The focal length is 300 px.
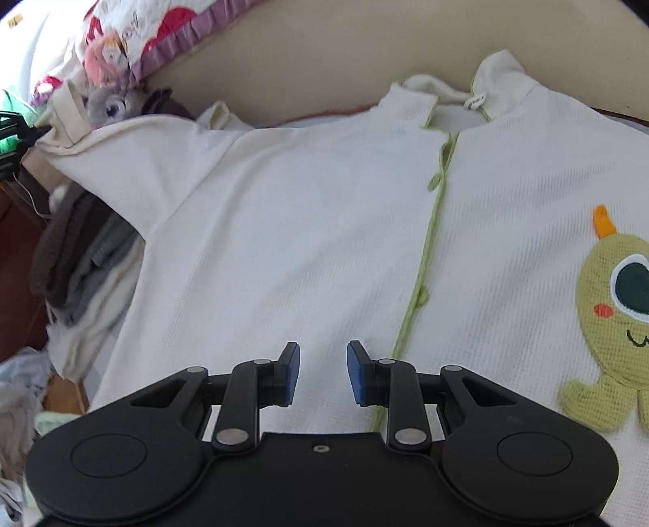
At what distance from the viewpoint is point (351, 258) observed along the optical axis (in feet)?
0.74

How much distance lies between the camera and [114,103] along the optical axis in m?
0.51

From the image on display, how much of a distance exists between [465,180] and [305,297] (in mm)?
163

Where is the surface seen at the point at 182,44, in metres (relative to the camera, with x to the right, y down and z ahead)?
(-0.261, -0.444, 0.392)

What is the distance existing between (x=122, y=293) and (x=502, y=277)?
45.4 cm

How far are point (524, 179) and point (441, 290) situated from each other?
0.408 feet

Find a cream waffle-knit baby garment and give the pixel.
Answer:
[284,223]

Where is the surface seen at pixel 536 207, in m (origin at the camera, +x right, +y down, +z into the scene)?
(0.157, -0.053, 0.175)

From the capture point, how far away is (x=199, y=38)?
0.37 m

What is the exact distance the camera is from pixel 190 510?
1.43 inches

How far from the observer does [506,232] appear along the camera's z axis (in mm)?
178

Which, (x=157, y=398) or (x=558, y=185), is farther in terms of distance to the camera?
(x=558, y=185)

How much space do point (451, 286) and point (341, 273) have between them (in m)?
0.08

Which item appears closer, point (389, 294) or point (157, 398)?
point (157, 398)

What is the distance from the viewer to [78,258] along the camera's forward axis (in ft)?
1.04

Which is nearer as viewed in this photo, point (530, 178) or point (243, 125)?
point (530, 178)

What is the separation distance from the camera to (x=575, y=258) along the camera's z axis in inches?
5.55

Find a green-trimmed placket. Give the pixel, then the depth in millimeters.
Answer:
(430,243), 201 millimeters

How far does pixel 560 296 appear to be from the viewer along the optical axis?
0.14m
